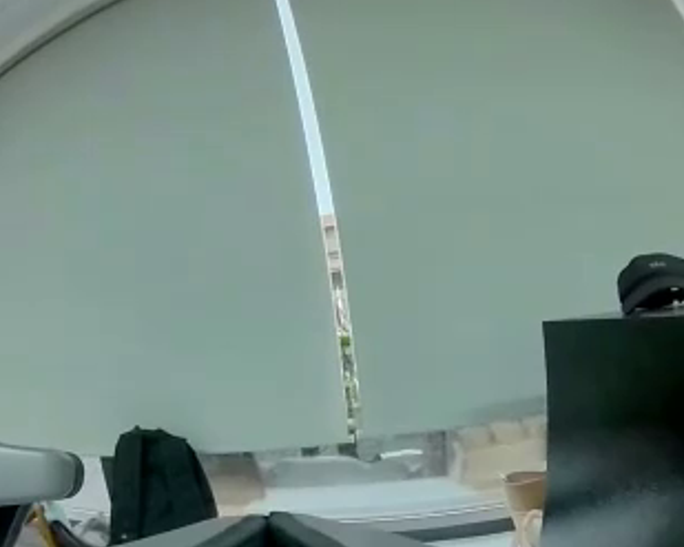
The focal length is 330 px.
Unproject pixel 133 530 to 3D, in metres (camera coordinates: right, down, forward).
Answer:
(-0.530, 0.662, 0.591)

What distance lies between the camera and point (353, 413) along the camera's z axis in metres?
0.793

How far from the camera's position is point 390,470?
1.048 metres

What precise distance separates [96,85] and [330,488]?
1692mm

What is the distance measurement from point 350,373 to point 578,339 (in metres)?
0.500

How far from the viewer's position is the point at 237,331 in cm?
82.7

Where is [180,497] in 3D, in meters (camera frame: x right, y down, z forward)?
(-0.408, 0.575, 0.666)

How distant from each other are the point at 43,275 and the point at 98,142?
1.630 ft

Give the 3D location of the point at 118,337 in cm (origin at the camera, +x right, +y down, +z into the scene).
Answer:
(-65.7, 17.0, 82.9)

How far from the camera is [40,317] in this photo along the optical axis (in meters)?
0.844

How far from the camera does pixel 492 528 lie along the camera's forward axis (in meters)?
0.755

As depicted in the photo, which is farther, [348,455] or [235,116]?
[348,455]

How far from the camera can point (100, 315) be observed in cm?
84.1

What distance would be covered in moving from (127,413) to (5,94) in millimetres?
1592

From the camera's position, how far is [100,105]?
3.129ft

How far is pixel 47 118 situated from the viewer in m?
0.968

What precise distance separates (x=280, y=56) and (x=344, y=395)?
0.984m

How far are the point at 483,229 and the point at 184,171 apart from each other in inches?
32.23

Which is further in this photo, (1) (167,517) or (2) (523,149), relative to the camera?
(2) (523,149)

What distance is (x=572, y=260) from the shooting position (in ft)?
2.679
